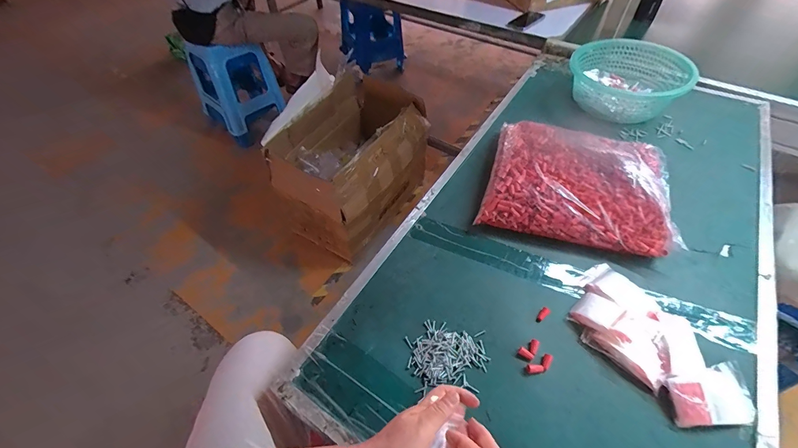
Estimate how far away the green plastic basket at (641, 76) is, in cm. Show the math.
Edge pixels: (572, 81), (697, 81)
Actual span ≈ 32.6 cm
Span in the image = 697 - 572 = 125 px
Focal length ≈ 350 px
Depth = focal length · actual span / span in the image = 350 · 32.6 / 125 = 91.3 cm
